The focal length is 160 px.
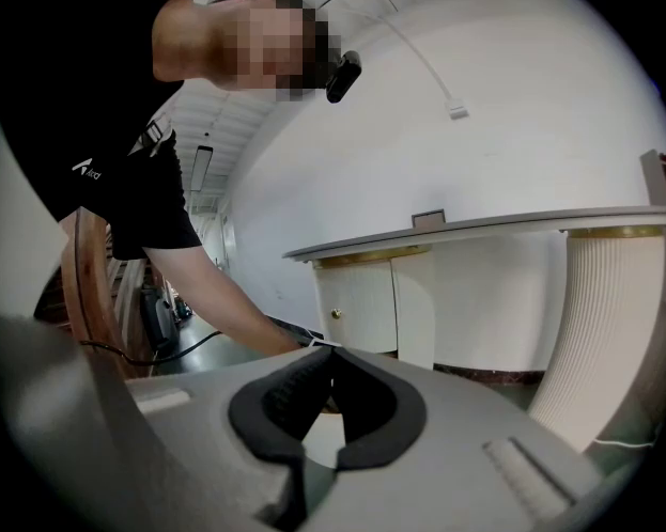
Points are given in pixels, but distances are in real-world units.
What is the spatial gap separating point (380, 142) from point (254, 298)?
2798 mm

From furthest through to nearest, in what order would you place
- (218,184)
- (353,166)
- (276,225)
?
1. (218,184)
2. (276,225)
3. (353,166)

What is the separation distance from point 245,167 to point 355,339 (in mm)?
3162

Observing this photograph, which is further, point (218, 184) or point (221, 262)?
point (221, 262)

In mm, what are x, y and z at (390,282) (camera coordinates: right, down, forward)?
(142, 41, 382)

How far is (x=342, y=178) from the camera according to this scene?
1.06 metres

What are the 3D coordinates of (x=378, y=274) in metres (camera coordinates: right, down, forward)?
(0.110, 0.019, 0.379)

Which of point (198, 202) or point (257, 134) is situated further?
point (198, 202)

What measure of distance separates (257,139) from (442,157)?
8.755ft

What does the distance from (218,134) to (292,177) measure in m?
1.95

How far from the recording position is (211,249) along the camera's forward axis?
430.3 cm

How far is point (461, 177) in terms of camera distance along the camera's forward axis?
0.58m

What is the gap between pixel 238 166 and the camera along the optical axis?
2.59m

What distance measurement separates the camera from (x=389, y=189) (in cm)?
84.7

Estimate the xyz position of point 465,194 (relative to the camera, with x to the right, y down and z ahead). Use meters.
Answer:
(0.612, -0.329, 0.586)

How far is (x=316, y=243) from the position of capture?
1.33 metres

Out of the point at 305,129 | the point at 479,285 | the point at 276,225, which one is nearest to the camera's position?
the point at 479,285

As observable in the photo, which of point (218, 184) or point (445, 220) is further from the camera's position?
point (218, 184)

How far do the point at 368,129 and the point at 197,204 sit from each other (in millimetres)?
4940

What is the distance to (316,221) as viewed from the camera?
1.29 m

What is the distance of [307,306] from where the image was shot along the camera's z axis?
1565 mm

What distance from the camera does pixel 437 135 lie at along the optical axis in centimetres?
61.0

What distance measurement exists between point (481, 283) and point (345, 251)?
2.293 feet
